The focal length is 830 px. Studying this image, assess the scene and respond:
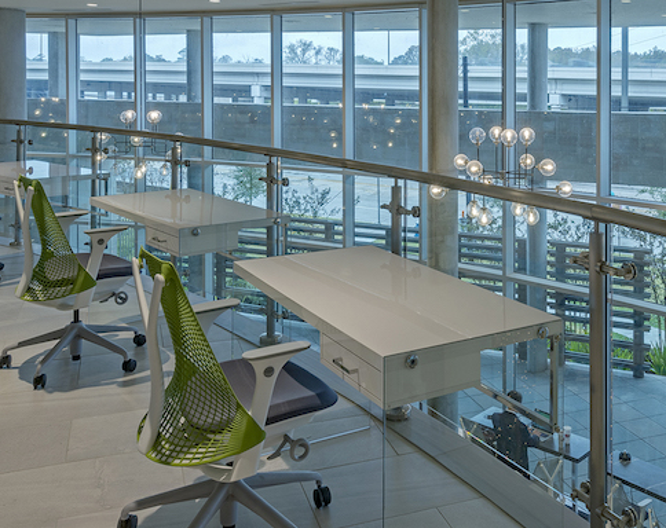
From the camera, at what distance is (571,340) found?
2308 mm

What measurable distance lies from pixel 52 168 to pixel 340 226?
369 centimetres

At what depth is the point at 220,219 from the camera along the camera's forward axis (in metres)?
4.06

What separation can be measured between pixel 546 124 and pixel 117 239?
6.95m

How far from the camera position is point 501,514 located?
248 cm

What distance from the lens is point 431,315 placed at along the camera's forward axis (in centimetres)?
231

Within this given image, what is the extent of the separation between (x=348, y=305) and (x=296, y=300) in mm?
176

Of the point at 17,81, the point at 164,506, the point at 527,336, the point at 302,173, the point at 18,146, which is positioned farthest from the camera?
the point at 17,81

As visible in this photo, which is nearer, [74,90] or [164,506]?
[164,506]

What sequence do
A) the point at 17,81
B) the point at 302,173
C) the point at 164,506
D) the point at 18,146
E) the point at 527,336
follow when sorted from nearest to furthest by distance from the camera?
the point at 527,336
the point at 164,506
the point at 302,173
the point at 18,146
the point at 17,81

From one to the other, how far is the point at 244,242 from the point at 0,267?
108 inches

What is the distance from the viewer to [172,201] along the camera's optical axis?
4.60m

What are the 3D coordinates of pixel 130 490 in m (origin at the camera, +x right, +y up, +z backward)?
(-0.71, -0.79, -2.89)

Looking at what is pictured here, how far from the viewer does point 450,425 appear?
2.90 m

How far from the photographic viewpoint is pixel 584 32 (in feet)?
34.0

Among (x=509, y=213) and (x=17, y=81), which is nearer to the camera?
(x=509, y=213)

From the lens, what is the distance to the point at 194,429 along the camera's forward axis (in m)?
2.29

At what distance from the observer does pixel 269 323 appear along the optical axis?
3974 millimetres

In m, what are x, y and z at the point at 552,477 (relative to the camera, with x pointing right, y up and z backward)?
(0.64, -0.63, -2.47)

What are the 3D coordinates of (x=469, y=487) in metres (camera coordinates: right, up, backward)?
(0.42, -0.69, -2.58)

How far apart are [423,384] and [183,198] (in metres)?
2.84

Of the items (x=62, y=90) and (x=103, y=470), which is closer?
(x=103, y=470)

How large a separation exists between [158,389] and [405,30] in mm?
10369
